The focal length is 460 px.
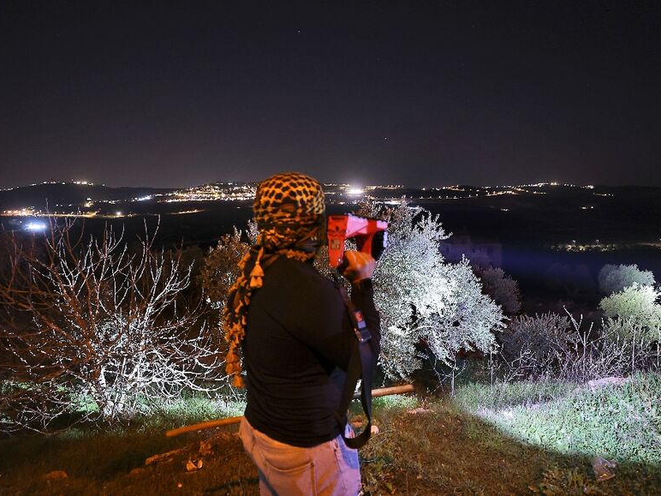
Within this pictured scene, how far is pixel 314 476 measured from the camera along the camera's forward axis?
187 centimetres

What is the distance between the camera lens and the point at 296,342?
5.79 feet

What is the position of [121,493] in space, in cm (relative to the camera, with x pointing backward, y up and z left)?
(-436, -231, 197)

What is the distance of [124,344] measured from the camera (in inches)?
319

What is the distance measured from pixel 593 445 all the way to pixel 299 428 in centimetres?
596

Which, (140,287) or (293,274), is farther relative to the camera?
(140,287)

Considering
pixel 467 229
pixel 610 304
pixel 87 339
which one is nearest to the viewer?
pixel 87 339

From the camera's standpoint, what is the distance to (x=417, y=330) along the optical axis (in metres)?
15.3

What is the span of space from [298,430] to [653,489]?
16.9 feet

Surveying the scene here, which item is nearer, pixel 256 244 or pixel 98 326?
pixel 256 244

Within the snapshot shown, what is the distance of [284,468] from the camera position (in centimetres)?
189

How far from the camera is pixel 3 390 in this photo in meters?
8.97

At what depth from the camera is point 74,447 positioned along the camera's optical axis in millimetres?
6453

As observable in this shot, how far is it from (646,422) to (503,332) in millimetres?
15161

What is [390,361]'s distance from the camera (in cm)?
1366

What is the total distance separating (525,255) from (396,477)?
56629 millimetres

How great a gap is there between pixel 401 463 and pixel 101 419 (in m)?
6.06

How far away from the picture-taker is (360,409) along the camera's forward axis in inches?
374

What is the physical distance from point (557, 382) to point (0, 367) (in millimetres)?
11146

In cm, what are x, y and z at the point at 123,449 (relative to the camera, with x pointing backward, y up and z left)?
(-615, -267, 274)

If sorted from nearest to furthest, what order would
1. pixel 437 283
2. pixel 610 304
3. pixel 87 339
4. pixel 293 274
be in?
pixel 293 274 < pixel 87 339 < pixel 437 283 < pixel 610 304

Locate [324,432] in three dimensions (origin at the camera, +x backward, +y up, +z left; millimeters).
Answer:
(-1868, -747, 26)

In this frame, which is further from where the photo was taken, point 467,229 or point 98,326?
point 467,229
